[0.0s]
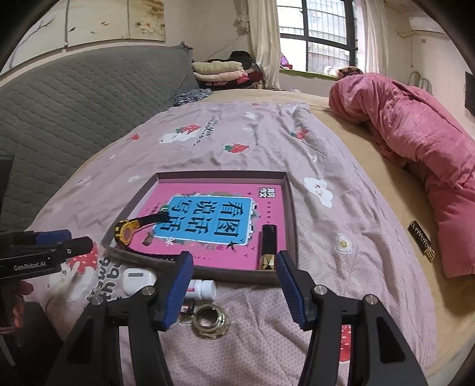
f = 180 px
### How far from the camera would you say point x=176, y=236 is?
Roughly 0.286 metres.

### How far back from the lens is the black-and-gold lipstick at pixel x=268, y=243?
Roughly 0.236 metres.

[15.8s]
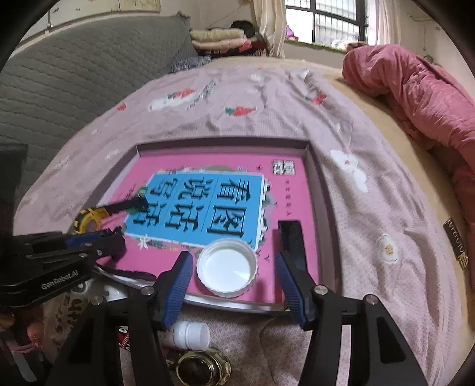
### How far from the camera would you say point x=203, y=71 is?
Roughly 0.675 metres.

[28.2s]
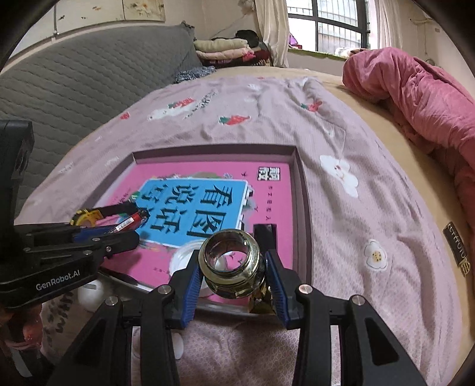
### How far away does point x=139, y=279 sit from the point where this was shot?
Roughly 0.156 metres.

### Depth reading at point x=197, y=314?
Roughly 0.133 metres.

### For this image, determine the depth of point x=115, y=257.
Roughly 0.175 metres.

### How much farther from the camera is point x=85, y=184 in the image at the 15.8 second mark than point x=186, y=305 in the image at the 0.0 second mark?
0.076 metres.

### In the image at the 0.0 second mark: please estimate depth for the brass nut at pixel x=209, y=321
Roughly 0.173 metres.

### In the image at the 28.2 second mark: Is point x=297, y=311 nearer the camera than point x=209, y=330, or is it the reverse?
Point x=297, y=311.

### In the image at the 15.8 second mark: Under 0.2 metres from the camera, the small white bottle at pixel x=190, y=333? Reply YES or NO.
YES.

